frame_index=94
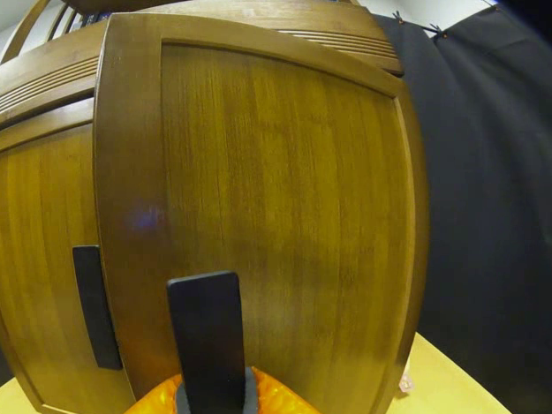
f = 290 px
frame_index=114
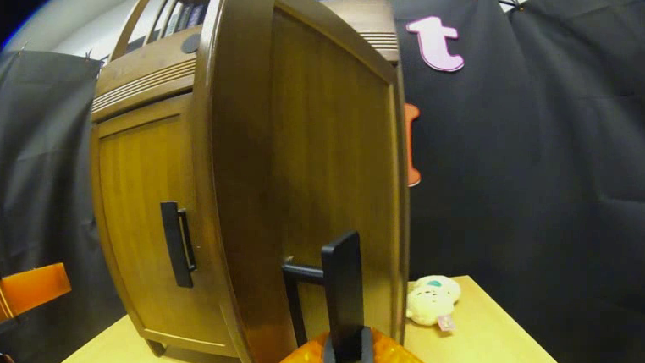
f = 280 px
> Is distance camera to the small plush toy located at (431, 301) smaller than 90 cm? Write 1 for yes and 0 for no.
1
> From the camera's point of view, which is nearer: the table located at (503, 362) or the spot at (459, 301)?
table located at (503, 362)
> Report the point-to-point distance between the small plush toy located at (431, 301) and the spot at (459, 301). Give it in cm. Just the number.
17.2
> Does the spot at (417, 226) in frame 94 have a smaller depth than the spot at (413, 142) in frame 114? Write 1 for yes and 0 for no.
1
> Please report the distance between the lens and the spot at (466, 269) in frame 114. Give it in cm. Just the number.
90.1
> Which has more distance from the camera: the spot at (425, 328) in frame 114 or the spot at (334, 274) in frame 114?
spot at (425, 328) in frame 114
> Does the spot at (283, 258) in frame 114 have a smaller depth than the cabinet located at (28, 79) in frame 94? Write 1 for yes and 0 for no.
1
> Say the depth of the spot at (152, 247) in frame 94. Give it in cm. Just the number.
13.1
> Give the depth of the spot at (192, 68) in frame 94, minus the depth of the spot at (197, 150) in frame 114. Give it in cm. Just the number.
3.8
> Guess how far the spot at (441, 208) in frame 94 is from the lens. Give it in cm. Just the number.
87.8
